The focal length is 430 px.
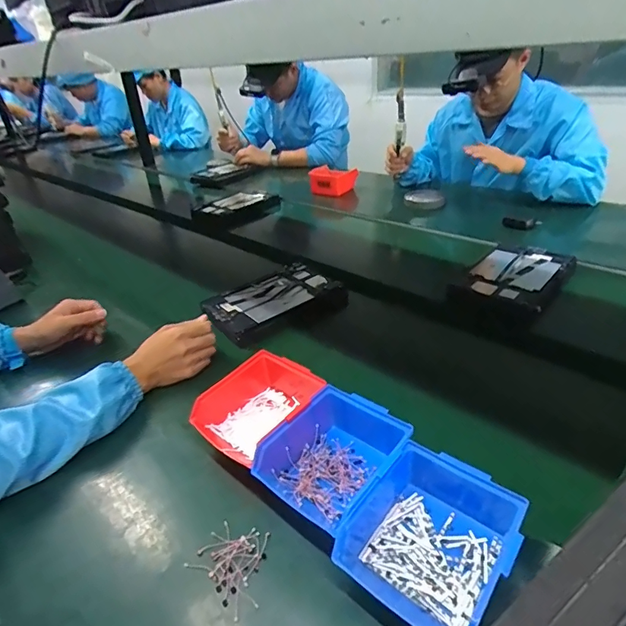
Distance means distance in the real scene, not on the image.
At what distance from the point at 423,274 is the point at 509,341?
64.6 centimetres

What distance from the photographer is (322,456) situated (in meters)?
0.505

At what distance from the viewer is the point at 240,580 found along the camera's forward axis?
15.95 inches

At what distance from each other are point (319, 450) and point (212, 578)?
0.562 feet

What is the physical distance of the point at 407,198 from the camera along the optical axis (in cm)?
126.1

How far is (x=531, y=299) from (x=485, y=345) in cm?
15.5

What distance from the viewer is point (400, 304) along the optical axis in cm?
87.4

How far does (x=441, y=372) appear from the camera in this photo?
906mm

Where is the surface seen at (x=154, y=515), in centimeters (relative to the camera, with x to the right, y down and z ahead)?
(-17.4, 22.2, 47.3)

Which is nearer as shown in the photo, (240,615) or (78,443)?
(240,615)

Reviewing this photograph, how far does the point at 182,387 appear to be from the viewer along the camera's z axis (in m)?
0.653

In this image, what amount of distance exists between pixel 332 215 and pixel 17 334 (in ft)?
3.176

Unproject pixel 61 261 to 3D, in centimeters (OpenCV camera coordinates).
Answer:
(-63.4, -13.0, 108.8)

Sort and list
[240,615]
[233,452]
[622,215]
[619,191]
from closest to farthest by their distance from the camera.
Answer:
1. [240,615]
2. [233,452]
3. [622,215]
4. [619,191]

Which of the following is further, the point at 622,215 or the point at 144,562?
the point at 622,215

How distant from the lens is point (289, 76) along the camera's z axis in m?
1.643

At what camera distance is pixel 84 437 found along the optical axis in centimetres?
54.6

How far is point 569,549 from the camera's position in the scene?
141 millimetres

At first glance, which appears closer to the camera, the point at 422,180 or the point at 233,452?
the point at 233,452

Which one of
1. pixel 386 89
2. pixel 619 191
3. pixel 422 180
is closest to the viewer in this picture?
pixel 422 180

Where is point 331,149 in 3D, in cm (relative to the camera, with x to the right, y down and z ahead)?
(7.4, -65.0, 171.3)

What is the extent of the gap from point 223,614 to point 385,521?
17.0 centimetres

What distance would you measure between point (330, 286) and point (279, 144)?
4.110 feet
